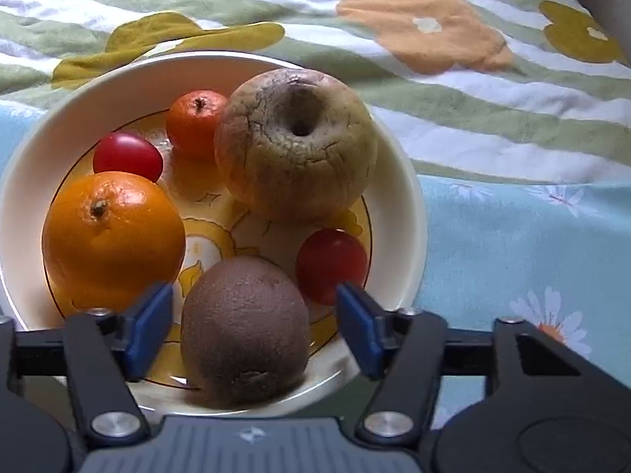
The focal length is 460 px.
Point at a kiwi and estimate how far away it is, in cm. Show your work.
Location: (246, 326)
Opposite edges: (181, 330), (308, 330)
Size in the image = 308 − 181 = 127 px
Actual size ≈ 4.6 cm
Depth = focal length × actual size ÷ size in the image = 460 × 4.6 ÷ 127 = 16.7 cm
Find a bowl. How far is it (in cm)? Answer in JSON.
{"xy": [132, 97], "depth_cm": 25.6}
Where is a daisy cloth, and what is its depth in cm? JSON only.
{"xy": [615, 268], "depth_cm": 21.9}
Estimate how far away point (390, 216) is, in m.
0.21
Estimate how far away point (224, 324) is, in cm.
15.3
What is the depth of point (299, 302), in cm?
16.8
